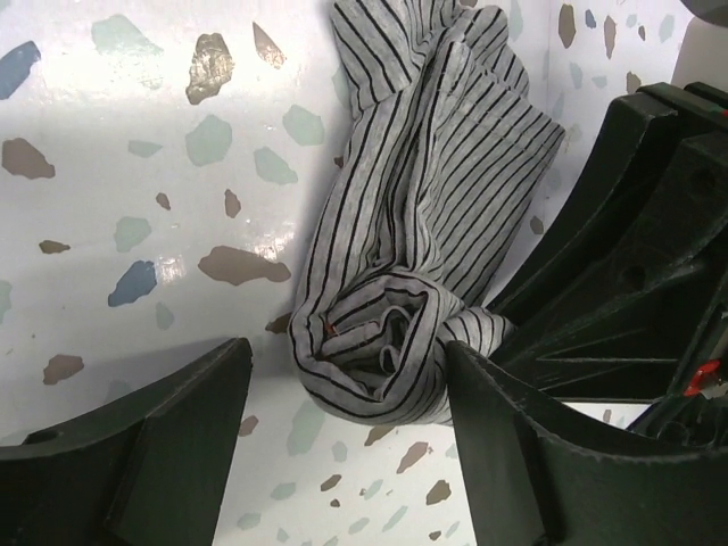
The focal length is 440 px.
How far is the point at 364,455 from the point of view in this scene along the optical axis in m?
0.199

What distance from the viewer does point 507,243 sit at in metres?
0.203

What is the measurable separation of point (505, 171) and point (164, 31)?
0.138 m

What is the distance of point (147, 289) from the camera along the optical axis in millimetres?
129

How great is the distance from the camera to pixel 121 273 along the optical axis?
124mm

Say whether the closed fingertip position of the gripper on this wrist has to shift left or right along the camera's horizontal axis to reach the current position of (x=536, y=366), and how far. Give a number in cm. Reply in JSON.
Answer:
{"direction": "right", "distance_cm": 6.9}

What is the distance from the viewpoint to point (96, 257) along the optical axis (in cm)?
12.0

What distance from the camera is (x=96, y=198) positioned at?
11.7 cm

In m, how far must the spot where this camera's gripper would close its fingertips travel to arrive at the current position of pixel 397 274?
0.031

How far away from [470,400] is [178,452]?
0.226 feet

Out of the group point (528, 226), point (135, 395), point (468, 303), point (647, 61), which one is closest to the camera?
point (135, 395)

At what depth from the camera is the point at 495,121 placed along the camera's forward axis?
0.181 m

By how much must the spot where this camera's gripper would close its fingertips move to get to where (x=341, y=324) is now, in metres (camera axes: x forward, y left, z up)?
(0.008, 0.002, 0.008)

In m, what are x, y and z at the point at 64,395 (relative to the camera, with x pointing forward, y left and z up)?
(0.123, 0.086, -0.033)

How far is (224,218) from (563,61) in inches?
7.26

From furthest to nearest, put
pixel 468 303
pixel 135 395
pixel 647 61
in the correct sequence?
pixel 647 61
pixel 468 303
pixel 135 395

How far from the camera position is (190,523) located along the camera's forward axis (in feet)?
0.318

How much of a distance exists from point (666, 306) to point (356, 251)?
4.23 inches

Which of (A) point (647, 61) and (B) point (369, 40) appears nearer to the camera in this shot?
(B) point (369, 40)

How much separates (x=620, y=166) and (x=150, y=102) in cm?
14.5

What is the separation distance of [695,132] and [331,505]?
0.194 m

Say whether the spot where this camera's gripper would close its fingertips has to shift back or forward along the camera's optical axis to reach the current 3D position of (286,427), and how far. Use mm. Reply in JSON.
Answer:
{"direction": "forward", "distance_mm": 22}

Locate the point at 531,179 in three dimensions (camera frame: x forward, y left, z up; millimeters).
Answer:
(202, -73, 44)

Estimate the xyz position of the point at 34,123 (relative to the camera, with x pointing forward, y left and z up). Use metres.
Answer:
(0.106, 0.081, 0.037)

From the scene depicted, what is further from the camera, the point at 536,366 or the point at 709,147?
the point at 536,366

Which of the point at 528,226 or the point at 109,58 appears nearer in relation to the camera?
the point at 109,58

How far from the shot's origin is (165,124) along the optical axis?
0.122 metres
